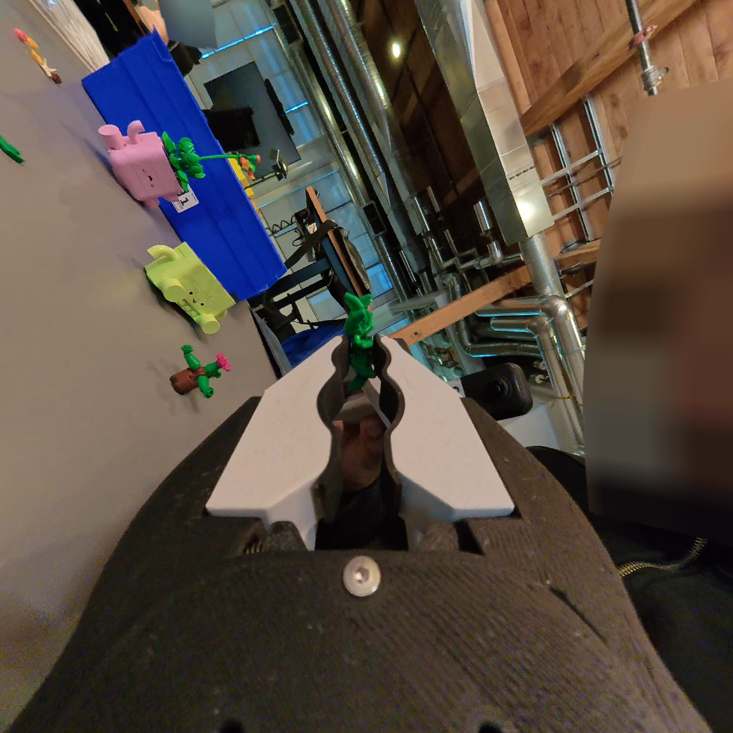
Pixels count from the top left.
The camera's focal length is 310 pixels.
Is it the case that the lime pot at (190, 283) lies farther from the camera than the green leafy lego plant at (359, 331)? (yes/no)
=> yes
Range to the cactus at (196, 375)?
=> 8.6 inches
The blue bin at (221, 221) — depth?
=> 15.8 inches
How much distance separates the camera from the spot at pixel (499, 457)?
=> 3.0 inches
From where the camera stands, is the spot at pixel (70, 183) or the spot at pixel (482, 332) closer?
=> the spot at pixel (70, 183)
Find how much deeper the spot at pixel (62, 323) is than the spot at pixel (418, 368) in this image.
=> 1.6 inches
